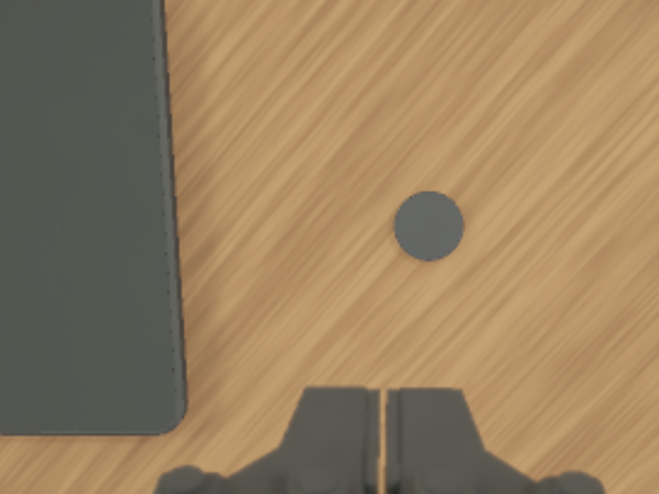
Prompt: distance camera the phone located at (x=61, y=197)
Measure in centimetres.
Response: The phone located at (x=61, y=197) sits about 25.2 centimetres away.

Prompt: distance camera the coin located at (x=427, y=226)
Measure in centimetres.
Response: The coin located at (x=427, y=226) sits about 24.7 centimetres away.

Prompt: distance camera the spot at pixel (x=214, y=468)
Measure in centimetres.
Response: The spot at pixel (x=214, y=468) sits about 26.6 centimetres away.

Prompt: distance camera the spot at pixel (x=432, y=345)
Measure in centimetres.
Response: The spot at pixel (x=432, y=345) sits about 25.3 centimetres away.

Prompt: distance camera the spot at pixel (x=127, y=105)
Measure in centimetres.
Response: The spot at pixel (x=127, y=105) sits about 24.6 centimetres away.

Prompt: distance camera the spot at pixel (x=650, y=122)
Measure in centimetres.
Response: The spot at pixel (x=650, y=122) sits about 23.7 centimetres away.

